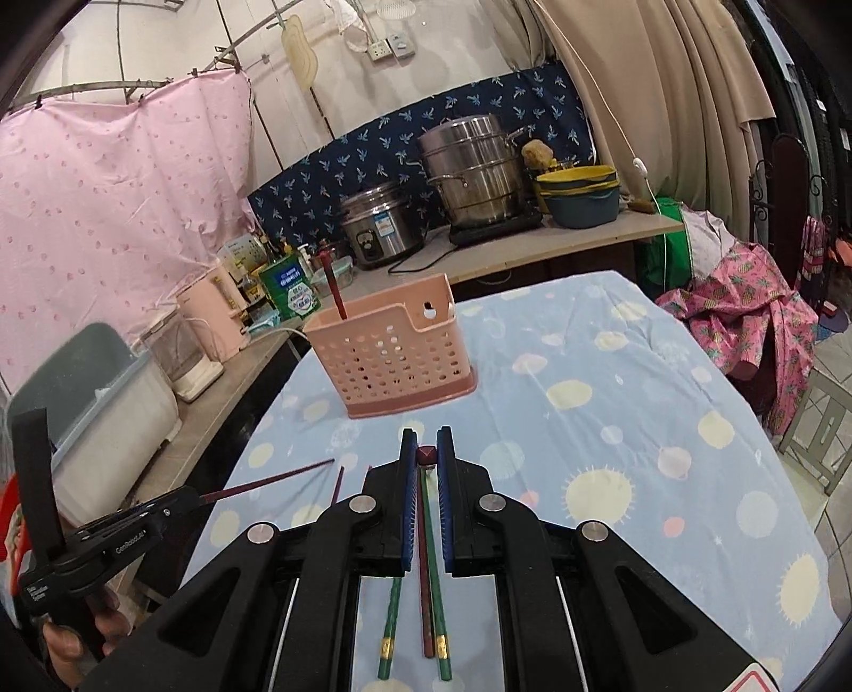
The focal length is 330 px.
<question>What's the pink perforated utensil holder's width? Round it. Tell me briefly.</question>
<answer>18 cm or so.</answer>
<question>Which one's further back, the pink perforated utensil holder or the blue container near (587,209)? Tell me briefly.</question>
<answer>The blue container, by depth.</answer>
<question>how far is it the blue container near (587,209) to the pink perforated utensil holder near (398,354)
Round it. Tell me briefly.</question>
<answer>The distance is about 66 cm.</answer>
